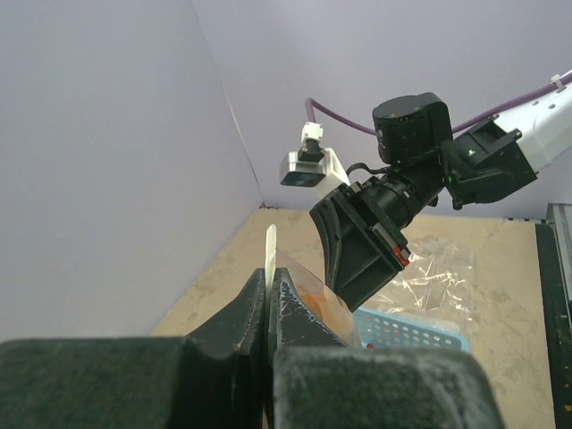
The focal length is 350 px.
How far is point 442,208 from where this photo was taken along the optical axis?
0.83 meters

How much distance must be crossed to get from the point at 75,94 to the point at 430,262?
72.8 cm

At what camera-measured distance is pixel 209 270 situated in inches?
34.13

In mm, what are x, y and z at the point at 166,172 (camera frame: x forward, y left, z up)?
(776, 277, 100)

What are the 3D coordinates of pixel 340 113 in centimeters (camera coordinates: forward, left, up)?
(81.4, -11.6, 24.5)

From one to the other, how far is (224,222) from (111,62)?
1.484 feet

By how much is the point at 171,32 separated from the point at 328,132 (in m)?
0.43

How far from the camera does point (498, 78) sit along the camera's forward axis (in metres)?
0.63

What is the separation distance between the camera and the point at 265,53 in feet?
2.66

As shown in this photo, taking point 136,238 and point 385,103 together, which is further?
point 136,238

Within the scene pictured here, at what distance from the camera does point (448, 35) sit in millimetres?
629

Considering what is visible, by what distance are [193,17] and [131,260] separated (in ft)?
1.94

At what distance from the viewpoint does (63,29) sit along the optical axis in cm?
58.5

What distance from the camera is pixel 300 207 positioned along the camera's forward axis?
1044 mm

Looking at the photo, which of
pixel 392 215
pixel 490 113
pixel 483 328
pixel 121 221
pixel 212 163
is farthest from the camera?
pixel 212 163

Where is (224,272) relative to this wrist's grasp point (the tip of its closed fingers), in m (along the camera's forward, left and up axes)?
(0.696, 0.151, -0.108)

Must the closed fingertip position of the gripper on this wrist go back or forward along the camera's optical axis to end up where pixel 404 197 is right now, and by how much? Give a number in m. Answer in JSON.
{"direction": "forward", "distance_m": 0.203}

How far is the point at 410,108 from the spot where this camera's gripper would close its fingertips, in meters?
0.26

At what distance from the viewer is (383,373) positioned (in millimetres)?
31

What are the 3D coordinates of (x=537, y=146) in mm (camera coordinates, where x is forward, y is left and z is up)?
(333, -240, 69)

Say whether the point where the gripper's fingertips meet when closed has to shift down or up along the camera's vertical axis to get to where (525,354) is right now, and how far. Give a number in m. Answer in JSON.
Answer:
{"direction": "down", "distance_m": 0.176}

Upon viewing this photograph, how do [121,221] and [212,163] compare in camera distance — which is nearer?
[121,221]

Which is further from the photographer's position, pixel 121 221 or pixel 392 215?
pixel 121 221

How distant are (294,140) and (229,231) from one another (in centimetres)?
30.4

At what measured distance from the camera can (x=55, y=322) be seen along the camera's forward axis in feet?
1.92

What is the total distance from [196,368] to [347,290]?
0.978 ft

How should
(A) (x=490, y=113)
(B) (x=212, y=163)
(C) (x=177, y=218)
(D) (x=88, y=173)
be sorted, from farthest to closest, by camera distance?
(B) (x=212, y=163)
(C) (x=177, y=218)
(D) (x=88, y=173)
(A) (x=490, y=113)
